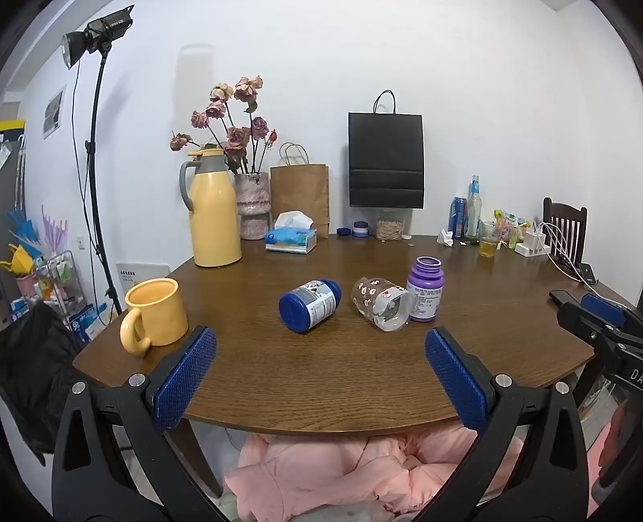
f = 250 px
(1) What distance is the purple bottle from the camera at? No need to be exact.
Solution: It's about 37 cm away.
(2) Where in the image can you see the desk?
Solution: column 321, row 385
